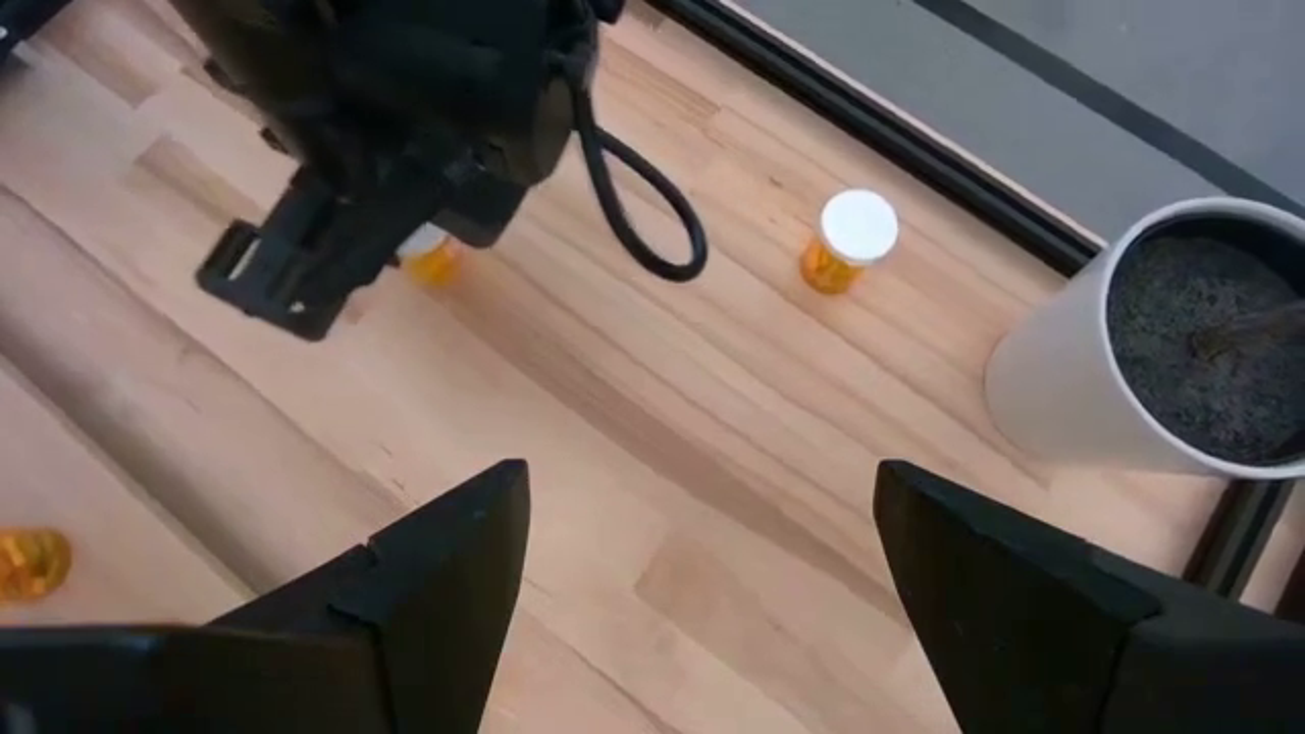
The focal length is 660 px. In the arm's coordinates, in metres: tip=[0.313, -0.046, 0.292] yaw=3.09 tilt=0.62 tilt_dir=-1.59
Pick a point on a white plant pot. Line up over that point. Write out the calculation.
White plant pot: pixel (1167, 337)
Spot straight below the gripper: (677, 528)
Error right in the picture ~ 0.236 m
Error up in the picture ~ 0.086 m
Picture right, in the arm's axes = (cos(yaw), sin(yaw)) = (cos(3.09), sin(3.09)) = (-0.999, 0.052)
Picture up, in the arm's axes = (-sin(yaw), cos(yaw)) = (-0.052, -0.999)
Move = error right * picture right + error up * picture up = 0.236 * (-0.999, 0.052) + 0.086 * (-0.052, -0.999) = (-0.240, -0.074) m
Target = tip + move = (0.313, -0.046) + (-0.240, -0.074) = (0.073, -0.120) m
Length of the move = sqrt((-0.240)**2 + (-0.074)**2) = 0.251 m
Lined up to begin with (within 0.02 m)? 0.251 >= 0.02, so no
